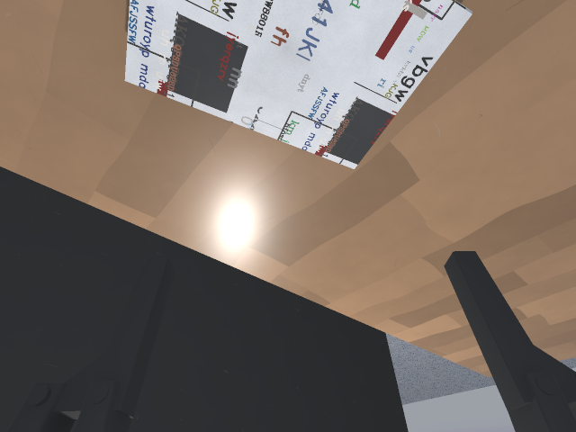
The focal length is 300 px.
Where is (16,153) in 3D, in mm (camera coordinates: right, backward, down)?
(-237, -265, -55)

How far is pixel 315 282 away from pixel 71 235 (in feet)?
1.439

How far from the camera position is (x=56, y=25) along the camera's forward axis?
195mm

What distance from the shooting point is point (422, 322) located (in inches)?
20.43

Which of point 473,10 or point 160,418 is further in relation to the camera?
point 160,418

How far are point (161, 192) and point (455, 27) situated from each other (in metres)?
0.269

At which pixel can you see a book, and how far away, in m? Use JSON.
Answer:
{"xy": [292, 63], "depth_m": 0.195}

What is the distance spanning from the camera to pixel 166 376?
1.688 feet

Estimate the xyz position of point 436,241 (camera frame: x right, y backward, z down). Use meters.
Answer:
(0.176, -0.358, 0.030)

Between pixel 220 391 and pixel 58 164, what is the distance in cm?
47.6

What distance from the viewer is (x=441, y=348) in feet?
1.993

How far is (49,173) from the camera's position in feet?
0.922

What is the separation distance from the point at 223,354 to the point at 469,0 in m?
0.631

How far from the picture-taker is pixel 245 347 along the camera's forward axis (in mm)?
644

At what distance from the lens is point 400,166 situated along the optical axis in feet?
0.911

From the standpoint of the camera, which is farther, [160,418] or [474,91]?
[160,418]

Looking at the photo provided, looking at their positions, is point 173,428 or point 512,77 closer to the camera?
point 512,77

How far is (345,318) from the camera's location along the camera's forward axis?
3.044 feet
